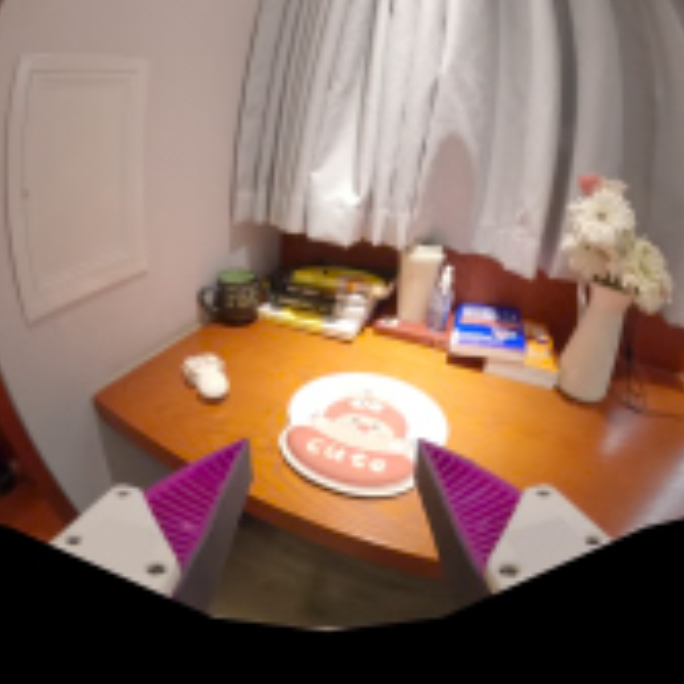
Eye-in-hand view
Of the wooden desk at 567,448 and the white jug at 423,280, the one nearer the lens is the wooden desk.
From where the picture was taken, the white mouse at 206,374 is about 0.51 meters away.
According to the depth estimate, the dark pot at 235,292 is 0.67 meters from the camera.
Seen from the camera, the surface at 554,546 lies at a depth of 0.07 meters.
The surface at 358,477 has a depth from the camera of 0.39 meters.
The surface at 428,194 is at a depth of 0.60 meters.
